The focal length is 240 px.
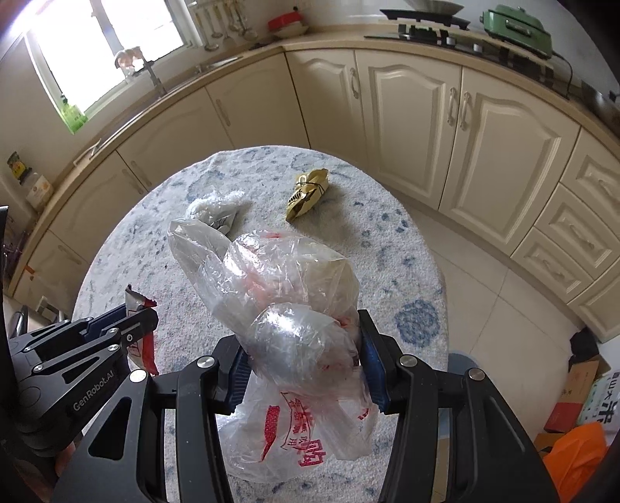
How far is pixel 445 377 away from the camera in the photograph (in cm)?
6.7

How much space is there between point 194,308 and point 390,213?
0.737 ft

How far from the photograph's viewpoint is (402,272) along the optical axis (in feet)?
0.646

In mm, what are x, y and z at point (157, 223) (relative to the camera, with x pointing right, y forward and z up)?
(-233, 326, 50)

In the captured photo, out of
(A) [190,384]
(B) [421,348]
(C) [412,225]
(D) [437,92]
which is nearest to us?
(A) [190,384]

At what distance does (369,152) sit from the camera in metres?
1.012

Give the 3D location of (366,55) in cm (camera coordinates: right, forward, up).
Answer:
(22.0, 61.1, 70.8)

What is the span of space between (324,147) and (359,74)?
1.789 ft

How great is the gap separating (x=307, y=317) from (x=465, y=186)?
3.080 ft

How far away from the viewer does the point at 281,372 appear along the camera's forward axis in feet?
0.260

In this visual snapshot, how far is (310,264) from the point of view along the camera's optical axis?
0.097 metres

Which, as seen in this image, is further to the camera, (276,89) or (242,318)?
(276,89)

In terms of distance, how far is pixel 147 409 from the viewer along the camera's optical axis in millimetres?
50

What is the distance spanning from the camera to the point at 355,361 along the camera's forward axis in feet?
0.293

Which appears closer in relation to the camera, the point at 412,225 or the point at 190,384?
the point at 190,384

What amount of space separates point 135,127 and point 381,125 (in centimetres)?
96.1

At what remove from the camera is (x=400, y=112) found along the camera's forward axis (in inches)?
28.56

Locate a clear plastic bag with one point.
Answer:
[287,310]
